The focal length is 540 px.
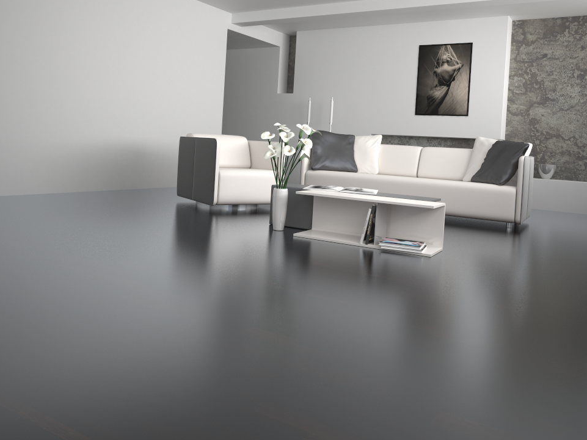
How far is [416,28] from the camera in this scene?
7460 millimetres

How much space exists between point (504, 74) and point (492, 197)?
2828 mm

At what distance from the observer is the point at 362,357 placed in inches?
67.6

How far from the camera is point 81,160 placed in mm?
5756

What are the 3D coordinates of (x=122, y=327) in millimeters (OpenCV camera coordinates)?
(-570, 354, 1846)

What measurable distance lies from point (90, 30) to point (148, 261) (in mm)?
3862

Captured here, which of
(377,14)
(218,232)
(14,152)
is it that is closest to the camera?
(218,232)

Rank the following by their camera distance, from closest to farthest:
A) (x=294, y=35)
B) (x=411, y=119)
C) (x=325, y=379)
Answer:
(x=325, y=379) < (x=411, y=119) < (x=294, y=35)

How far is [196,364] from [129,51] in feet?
17.4

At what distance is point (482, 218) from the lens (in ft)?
16.3

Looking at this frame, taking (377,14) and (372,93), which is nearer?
(377,14)

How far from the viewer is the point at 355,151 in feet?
19.8

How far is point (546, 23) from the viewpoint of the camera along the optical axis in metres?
6.85

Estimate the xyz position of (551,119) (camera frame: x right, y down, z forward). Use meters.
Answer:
(3.37, -1.31, 6.95)

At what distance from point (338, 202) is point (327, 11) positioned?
3.79 metres

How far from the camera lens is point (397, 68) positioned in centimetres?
766

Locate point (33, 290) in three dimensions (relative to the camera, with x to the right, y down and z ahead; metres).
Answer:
(-1.04, 0.28, 2.19)

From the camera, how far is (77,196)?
5353 millimetres

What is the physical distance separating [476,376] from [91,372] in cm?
108

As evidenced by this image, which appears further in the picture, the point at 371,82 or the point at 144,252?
the point at 371,82

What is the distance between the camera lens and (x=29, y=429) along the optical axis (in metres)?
1.21

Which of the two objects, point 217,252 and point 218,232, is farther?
point 218,232

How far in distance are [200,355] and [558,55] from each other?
685 cm
